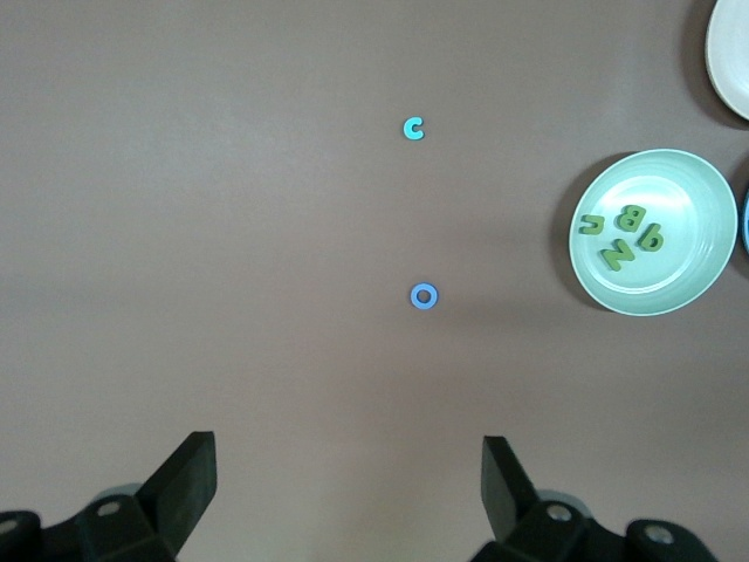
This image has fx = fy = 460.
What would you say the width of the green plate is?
My estimate is 0.199 meters.
